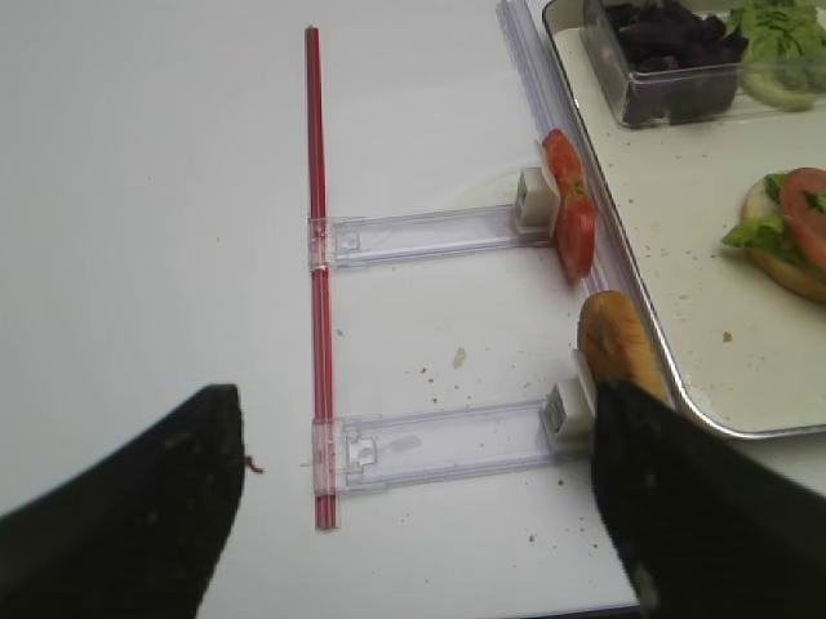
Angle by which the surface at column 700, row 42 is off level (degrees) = 4
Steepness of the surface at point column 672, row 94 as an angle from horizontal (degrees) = 86
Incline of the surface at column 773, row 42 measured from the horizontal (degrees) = 10
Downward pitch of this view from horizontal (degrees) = 59
